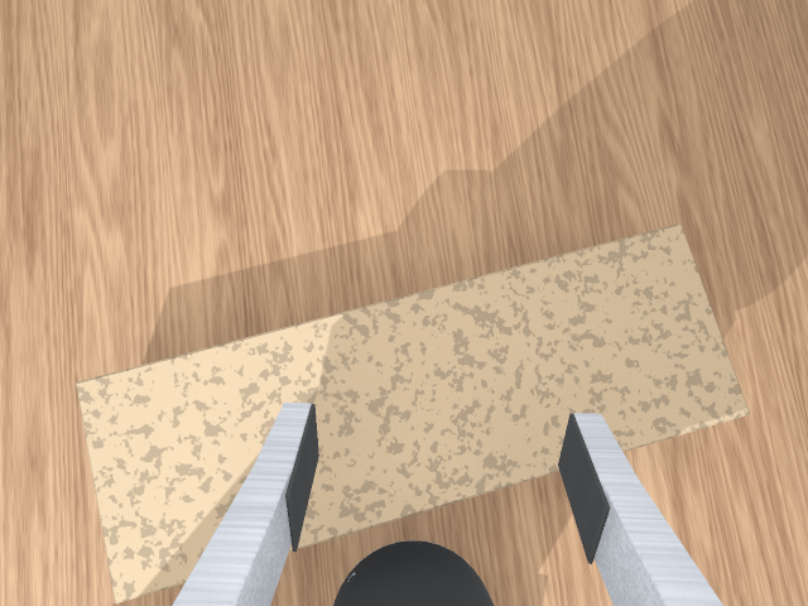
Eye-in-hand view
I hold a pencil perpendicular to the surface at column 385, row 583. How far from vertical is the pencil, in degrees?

roughly 90 degrees

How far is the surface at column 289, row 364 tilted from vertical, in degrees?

roughly 90 degrees

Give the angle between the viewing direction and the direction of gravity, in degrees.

roughly 9 degrees

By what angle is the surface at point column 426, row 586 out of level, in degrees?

roughly 90 degrees

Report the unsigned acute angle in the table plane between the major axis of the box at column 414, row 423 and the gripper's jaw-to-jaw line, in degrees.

roughly 17 degrees

